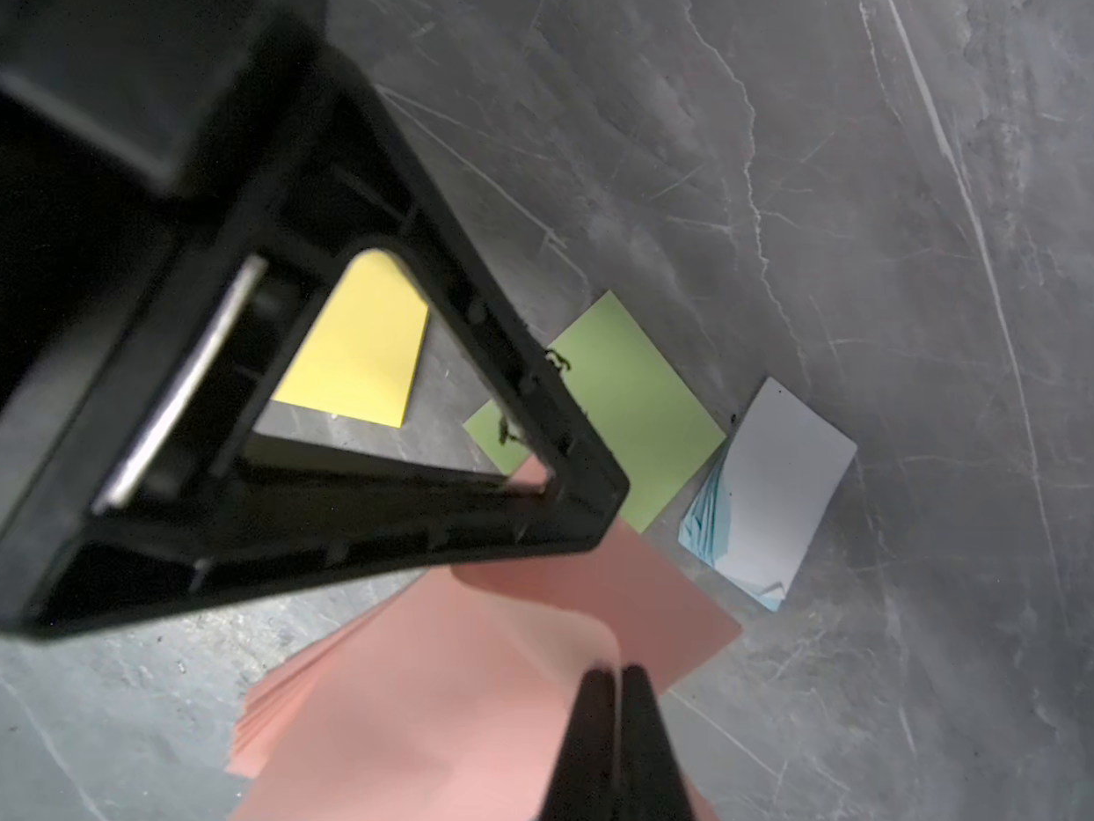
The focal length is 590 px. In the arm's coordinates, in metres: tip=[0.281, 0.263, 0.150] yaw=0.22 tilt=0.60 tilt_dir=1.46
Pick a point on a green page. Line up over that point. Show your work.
Green page: at (655, 428)
Where the gripper would land: (524, 543)
Gap right in the image ≈ 0.052 m
Gap up in the image ≈ 0.042 m
Image right, in the arm's axes = (cos(yaw), sin(yaw)) = (cos(0.22), sin(0.22)) = (0.976, 0.218)
Image up, in the arm's axes = (-sin(yaw), cos(yaw)) = (-0.218, 0.976)
Move = gap right × image right + gap up × image up = 0.052 × (0.976, 0.218) + 0.042 × (-0.218, 0.976) = (0.042, 0.052) m
New position = tip + move = (0.281, 0.263) + (0.042, 0.052) = (0.323, 0.315) m
Length of the move = √(0.042² + 0.052²) = 0.067 m
Lined up before moving (within 0.02 m)? 0.067 ≥ 0.02, so no
